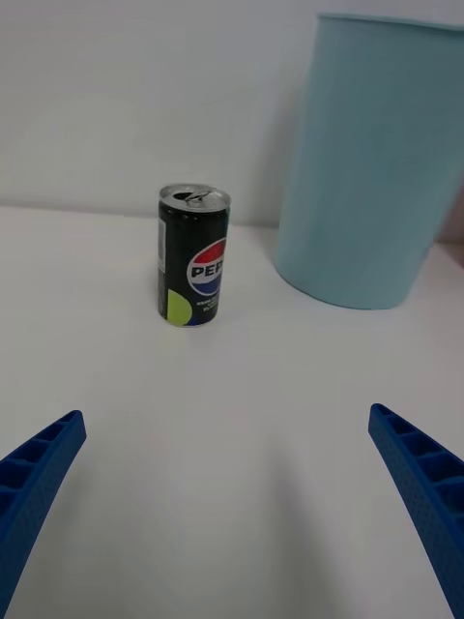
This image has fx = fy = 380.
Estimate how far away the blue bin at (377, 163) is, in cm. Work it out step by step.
Real size ≈ 22.0 cm
Edges: (350, 307), (406, 20)
Size in pixels = √((406 − 350)² + (307 − 20)²) = 292 px
Depth = focal length × real size ÷ size in pixels = 380 × 22.0 ÷ 292 = 28.6 cm
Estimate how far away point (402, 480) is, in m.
0.117
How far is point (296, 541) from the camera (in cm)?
18.7
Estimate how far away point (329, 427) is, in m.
0.246
